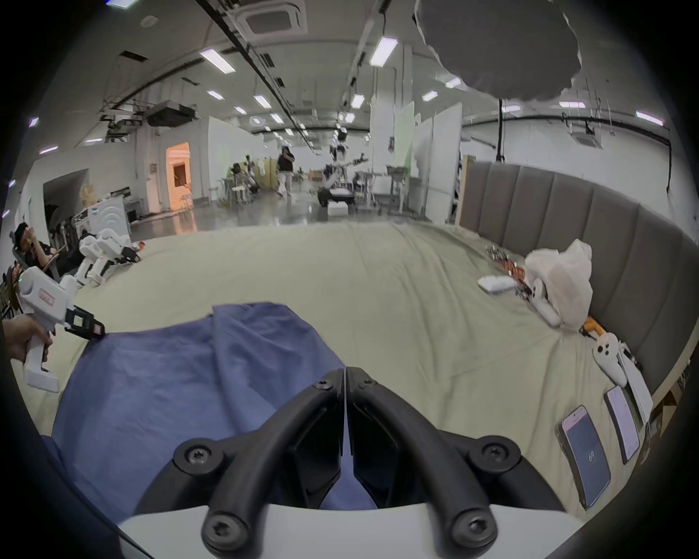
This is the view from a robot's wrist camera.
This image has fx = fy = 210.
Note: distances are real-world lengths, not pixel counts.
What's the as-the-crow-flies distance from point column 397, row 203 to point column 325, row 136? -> 12.8 feet
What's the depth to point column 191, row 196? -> 16.6 feet
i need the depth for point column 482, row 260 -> 1.8 feet
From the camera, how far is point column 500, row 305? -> 1.2 feet
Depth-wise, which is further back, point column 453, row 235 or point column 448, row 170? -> Point column 448, row 170
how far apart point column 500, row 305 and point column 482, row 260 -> 0.8 feet
